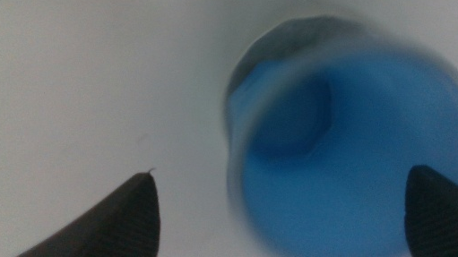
- Along the direction of approach, how far does the empty cup at (358, 149) lie ahead of the tips (cm)? Tell me briefly.
- About 6.9 centimeters along the axis.
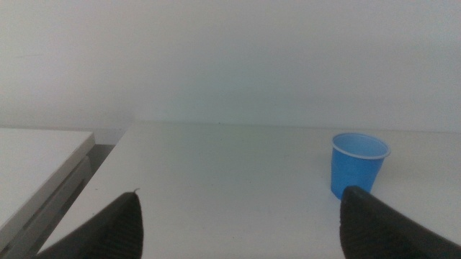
- Along the direction of approach, how far does the cup at (358, 165) lie ahead of the tips (cm)? Tell me briefly.
- About 25.3 centimeters along the axis.
